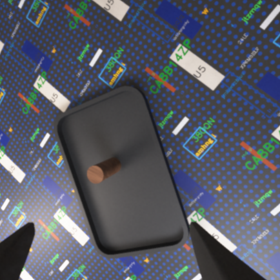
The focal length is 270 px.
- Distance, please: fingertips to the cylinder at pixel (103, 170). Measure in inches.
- about 8.3 in
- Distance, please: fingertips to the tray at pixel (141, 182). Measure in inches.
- about 10.4 in
